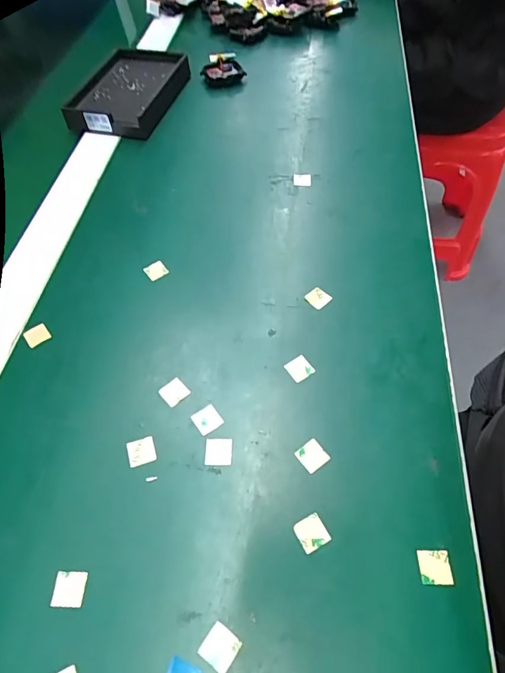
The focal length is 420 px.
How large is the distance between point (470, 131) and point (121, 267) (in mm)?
950

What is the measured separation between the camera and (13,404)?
0.876 feet

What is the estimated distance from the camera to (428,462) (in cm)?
24.4

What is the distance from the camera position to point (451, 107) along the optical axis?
860 mm

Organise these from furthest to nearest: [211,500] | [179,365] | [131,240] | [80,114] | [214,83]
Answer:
1. [214,83]
2. [80,114]
3. [131,240]
4. [179,365]
5. [211,500]

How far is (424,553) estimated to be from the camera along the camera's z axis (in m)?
0.22

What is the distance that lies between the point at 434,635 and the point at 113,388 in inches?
8.71

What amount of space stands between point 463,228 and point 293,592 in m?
1.15

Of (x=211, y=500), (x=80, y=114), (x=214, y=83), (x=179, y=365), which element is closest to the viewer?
(x=211, y=500)

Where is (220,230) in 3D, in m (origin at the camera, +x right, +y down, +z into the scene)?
(-0.027, -0.089, 0.351)

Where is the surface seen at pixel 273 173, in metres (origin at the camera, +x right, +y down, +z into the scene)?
(0.020, -0.152, 0.391)

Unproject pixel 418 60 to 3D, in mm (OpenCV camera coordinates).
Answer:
(350, -582, 882)

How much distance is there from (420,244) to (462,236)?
916 millimetres

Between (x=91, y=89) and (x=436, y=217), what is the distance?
121.6 centimetres

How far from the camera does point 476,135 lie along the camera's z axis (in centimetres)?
95.3

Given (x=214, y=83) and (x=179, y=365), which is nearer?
(x=179, y=365)

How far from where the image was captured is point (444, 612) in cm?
20.3

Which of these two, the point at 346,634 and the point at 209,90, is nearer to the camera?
the point at 346,634

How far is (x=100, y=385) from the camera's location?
0.28m

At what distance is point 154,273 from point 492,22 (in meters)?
0.79

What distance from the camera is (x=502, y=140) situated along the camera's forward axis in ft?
3.13

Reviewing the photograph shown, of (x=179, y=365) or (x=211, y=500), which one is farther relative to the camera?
(x=179, y=365)

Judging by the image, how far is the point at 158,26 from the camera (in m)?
0.61
